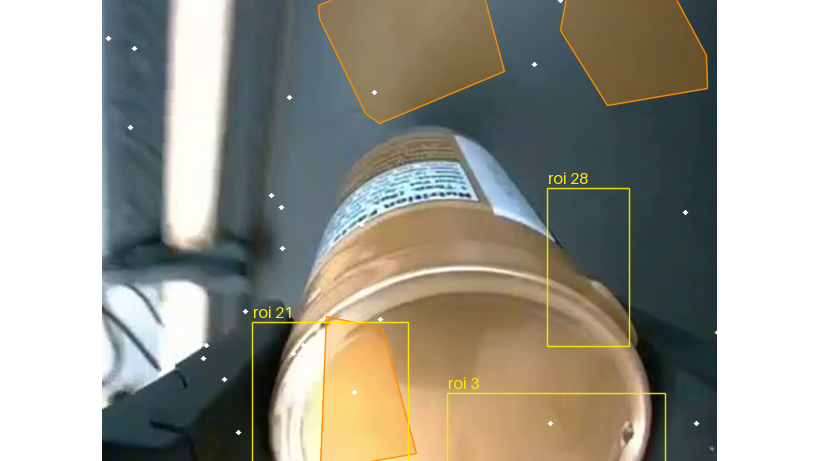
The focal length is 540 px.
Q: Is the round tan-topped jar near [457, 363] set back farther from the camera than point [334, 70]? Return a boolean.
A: False
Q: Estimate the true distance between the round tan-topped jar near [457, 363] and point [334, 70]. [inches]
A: 8.0 inches
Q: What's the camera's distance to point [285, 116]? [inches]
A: 10.2 inches
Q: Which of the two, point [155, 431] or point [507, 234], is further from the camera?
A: Point [507, 234]
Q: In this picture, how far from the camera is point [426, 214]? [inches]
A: 3.8 inches
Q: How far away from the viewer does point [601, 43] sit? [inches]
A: 9.5 inches
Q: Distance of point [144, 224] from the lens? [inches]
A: 10.7 inches
